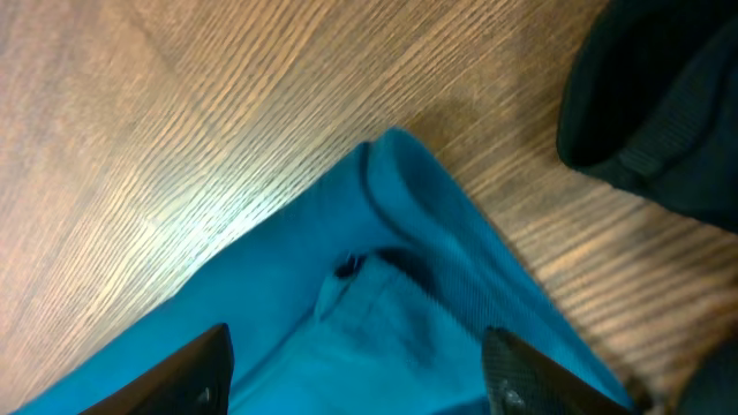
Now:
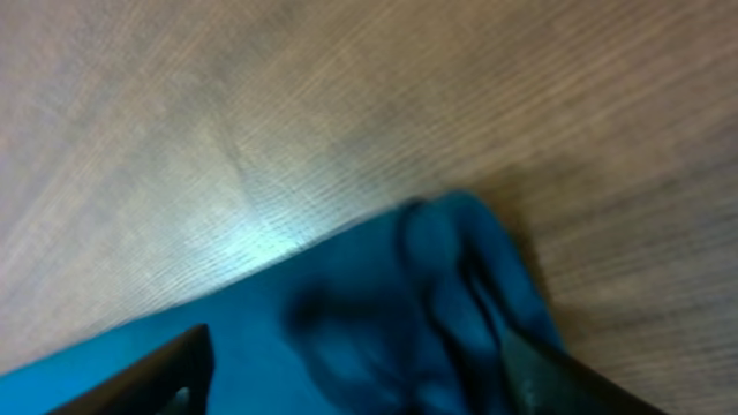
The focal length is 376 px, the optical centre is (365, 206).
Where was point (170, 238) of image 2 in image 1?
[106, 122]
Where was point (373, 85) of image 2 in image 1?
out of view
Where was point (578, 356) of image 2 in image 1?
on the gripper
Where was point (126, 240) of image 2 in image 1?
[69, 144]
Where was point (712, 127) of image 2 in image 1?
out of view
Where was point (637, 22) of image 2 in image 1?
out of view
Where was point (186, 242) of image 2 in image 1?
[121, 119]
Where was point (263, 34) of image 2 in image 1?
out of view
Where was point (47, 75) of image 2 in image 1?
out of view
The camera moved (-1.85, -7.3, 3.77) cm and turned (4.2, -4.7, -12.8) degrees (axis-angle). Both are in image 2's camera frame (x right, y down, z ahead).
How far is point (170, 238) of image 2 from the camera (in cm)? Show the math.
In image 1: (106, 122)
Lens distortion: small
Corrected for the turn = (106, 122) rotated by (-4.2, 4.7, 12.8) degrees = (173, 106)
Shift in y = 106 - 238 = -132 px
Pixels from centre = 106 - 206 = -100 px
Depth = (focal length * move down - pixels from centre * move ahead) / shift = (376 * (-7.3) - (-100) * 3.77) / (-132) = (-2744.8 - (-377)) / (-132) = -2367.8 / (-132) = 17.9 cm
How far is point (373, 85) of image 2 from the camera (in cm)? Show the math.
In image 1: out of view, so can't triangulate
Estimated depth ~ 11.8 cm
